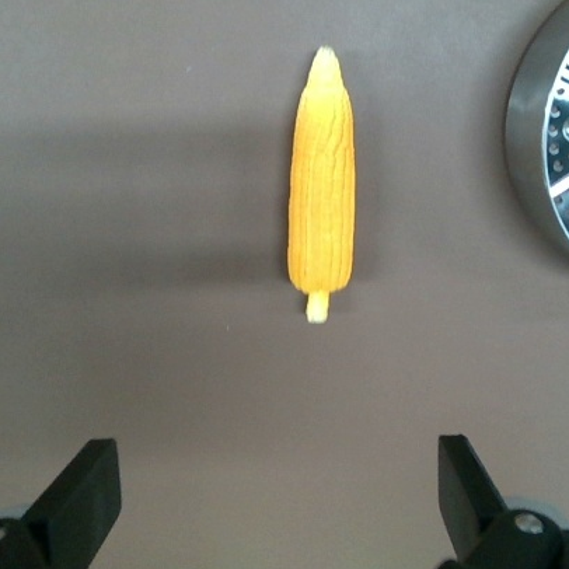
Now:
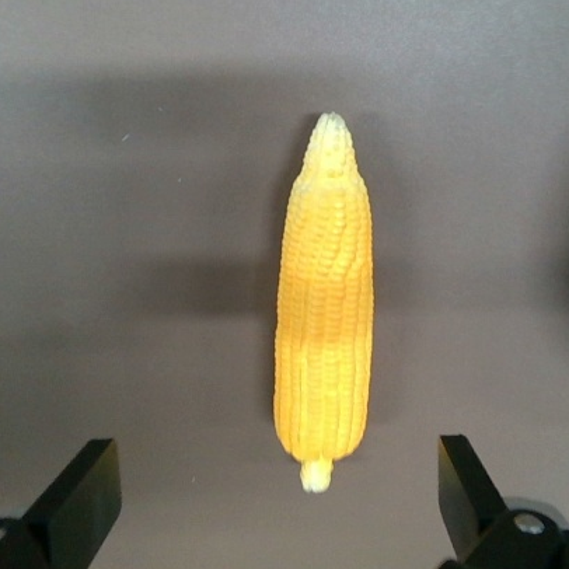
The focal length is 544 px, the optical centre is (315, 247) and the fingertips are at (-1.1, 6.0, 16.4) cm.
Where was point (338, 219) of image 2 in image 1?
[330, 113]
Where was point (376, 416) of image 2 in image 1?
[359, 272]
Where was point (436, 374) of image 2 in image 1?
[401, 242]
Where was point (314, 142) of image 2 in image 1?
[315, 65]
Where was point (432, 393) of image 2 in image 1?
[399, 256]
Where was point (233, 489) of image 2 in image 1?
[257, 335]
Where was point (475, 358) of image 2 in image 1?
[429, 229]
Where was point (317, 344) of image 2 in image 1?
[317, 200]
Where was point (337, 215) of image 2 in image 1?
[329, 111]
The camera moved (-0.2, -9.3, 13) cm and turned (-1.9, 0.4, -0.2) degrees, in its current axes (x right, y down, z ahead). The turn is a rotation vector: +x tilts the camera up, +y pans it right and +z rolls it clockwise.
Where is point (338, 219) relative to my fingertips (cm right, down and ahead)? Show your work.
Same point in image 1: (330, 113)
Lens distortion: small
Without the rotation = (330, 113) rotated by (1.9, -0.4, 0.2) degrees = (327, 94)
Shift in y = 94 − 219 = -125 px
Pixels from centre = 94 − 247 = -153 px
Depth = (focal length × move down − pixels from centre × move ahead) / shift = (544 × (-9.3) − (-153) × 13) / (-125) = (-5059.2 − (-1989)) / (-125) = -3070.2 / (-125) = 24.6 cm
Right of the camera = (x − centre x) × depth / focal length = (338 − 315) × 24.6 / 544 = 1.0 cm
Down from the camera = (y − centre y) × depth / focal length = (219 − 247) × 24.6 / 544 = -1.3 cm
From the fingertips = (right, down, depth) − fingertips = (1.0, -1.3, 24.6) − (-1.1, 6.0, 16.4) = (2.1, -7.3, 8.2) cm
If I closed now, would that point be between the fingertips? no
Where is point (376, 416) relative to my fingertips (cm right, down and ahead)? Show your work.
Same point in image 1: (359, 272)
Lens distortion: small
Without the rotation = (359, 272) rotated by (1.9, -0.4, 0.2) degrees = (355, 254)
Shift in y = 254 − 416 = -162 px
Pixels from centre = 254 − 247 = 7 px
Depth = (focal length × move down − pixels from centre × move ahead) / shift = (544 × (-9.3) − 7 × 13) / (-162) = (-5059.2 − 91) / (-162) = -5150.2 / (-162) = 31.8 cm
Right of the camera = (x − centre x) × depth / focal length = (376 − 315) × 31.8 / 544 = 3.6 cm
Down from the camera = (y − centre y) × depth / focal length = (416 − 247) × 31.8 / 544 = 9.9 cm
From the fingertips = (right, down, depth) − fingertips = (3.6, 9.9, 31.8) − (-1.1, 6.0, 16.4) = (4.7, 3.9, 15.4) cm
If I closed now, would that point be between the fingertips? no
